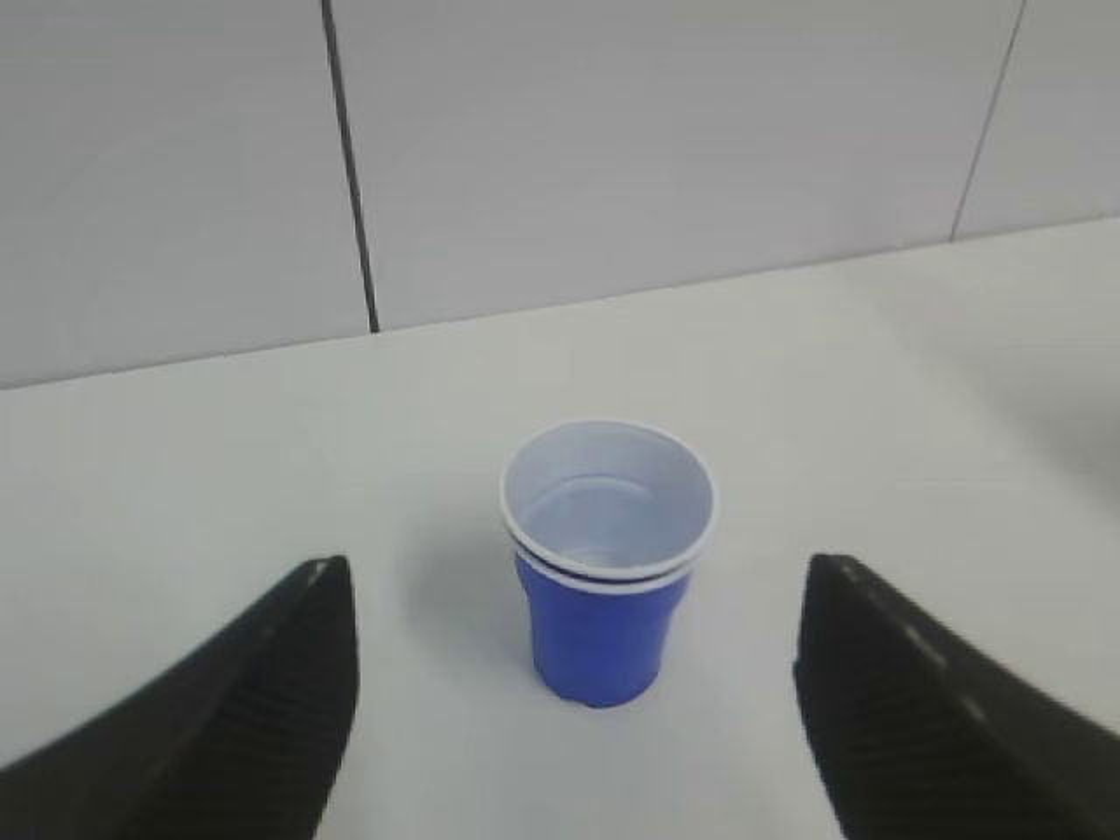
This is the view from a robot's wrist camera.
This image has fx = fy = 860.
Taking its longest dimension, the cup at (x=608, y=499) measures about 98 millimetres.
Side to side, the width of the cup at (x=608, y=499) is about 60 millimetres.
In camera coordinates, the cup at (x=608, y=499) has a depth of 312 millimetres.
